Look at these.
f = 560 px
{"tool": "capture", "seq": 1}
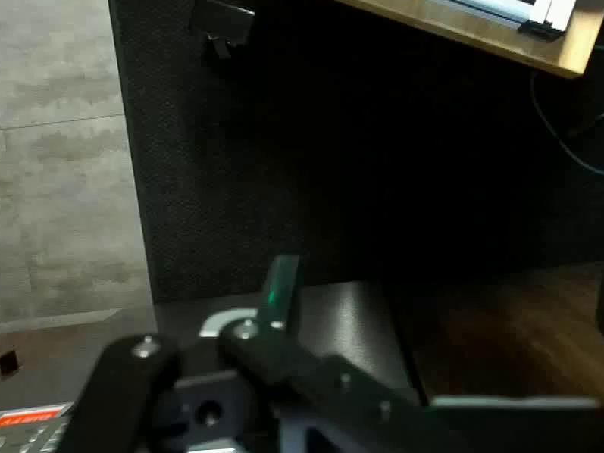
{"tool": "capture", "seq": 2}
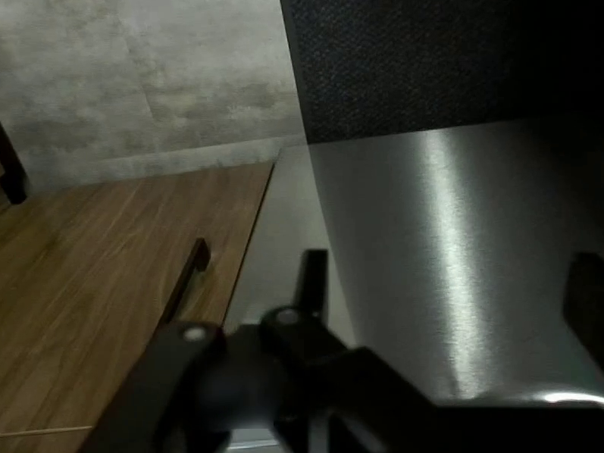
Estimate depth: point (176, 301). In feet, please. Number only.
2.1
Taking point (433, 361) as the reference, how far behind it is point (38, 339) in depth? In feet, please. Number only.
0.6
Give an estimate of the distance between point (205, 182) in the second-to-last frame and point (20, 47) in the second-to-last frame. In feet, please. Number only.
1.6
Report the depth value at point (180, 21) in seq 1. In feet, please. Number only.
4.2
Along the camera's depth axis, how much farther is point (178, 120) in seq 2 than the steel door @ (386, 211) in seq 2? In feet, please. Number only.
0.9
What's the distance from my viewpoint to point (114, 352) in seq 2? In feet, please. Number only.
2.1
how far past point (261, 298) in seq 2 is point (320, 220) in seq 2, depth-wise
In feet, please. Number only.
0.4
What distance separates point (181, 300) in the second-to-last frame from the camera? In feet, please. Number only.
4.3
